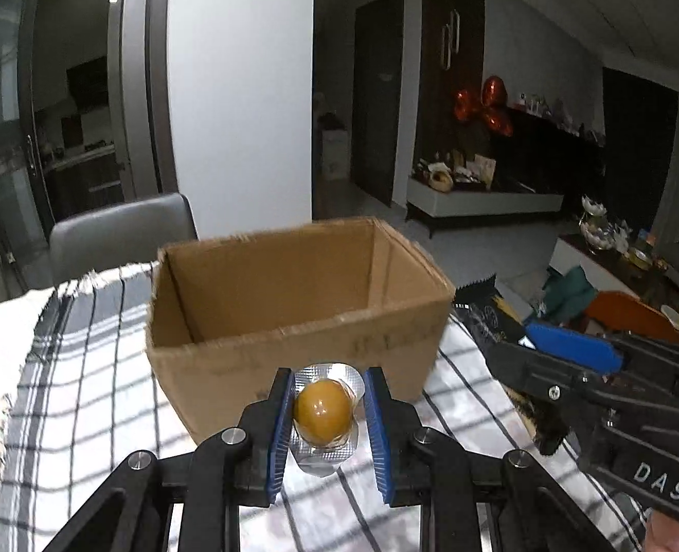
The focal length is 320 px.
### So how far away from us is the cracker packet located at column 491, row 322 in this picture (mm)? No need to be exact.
136 mm, roughly.

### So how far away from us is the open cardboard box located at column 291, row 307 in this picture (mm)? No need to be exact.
365 mm, roughly.

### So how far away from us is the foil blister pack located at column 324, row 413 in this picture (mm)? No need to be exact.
113 mm, roughly.

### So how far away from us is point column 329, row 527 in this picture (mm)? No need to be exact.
202 mm, roughly.

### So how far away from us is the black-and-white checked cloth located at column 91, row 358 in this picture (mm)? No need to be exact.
331 mm, roughly.

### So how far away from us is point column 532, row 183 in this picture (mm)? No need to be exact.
2729 mm, roughly.

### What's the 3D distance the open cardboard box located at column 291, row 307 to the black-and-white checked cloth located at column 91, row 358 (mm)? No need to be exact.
Close to 303 mm.

